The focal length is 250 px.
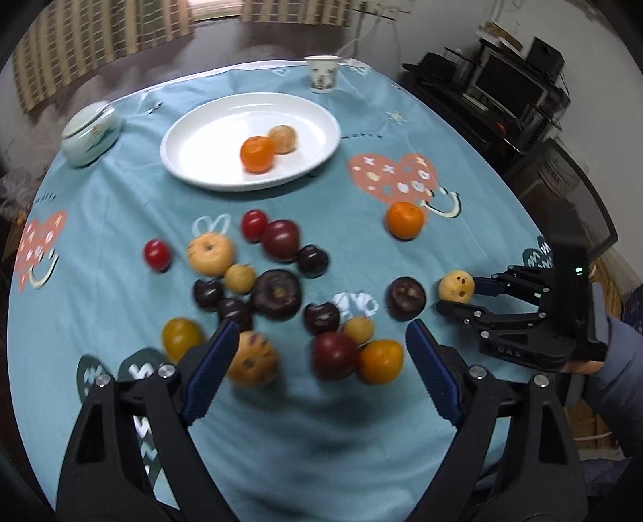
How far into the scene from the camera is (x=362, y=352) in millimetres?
186

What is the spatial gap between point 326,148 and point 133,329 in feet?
1.024

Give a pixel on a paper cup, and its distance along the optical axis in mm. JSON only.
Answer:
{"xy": [321, 73], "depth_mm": 406}

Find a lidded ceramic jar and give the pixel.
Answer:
[91, 133]

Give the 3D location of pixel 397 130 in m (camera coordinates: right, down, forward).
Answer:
(0.137, -0.223, 0.391)

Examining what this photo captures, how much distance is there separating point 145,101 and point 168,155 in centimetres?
33.5

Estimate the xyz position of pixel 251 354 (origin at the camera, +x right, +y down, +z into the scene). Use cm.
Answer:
(-5.1, 7.2, 16.3)

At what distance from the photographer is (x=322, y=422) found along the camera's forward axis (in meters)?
0.167

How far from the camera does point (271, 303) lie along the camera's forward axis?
0.650 ft

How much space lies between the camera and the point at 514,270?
0.668 feet

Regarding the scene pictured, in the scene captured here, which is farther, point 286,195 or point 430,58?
point 430,58

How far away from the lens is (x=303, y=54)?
87.7 cm

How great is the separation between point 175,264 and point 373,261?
207mm

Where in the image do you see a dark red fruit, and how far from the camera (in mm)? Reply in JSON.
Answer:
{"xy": [333, 355], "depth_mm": 170}

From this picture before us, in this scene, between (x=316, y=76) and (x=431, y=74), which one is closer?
(x=316, y=76)

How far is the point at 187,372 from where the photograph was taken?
71 mm

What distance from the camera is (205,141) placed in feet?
1.033

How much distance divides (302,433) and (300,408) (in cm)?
2.2

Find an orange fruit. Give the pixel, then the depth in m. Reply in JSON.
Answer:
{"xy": [380, 361], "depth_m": 0.172}

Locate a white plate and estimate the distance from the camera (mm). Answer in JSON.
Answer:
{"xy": [200, 136], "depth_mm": 319}

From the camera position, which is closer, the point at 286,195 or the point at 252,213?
the point at 252,213

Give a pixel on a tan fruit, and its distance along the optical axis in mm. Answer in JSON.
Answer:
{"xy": [283, 139], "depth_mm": 293}

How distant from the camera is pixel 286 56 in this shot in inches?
34.00
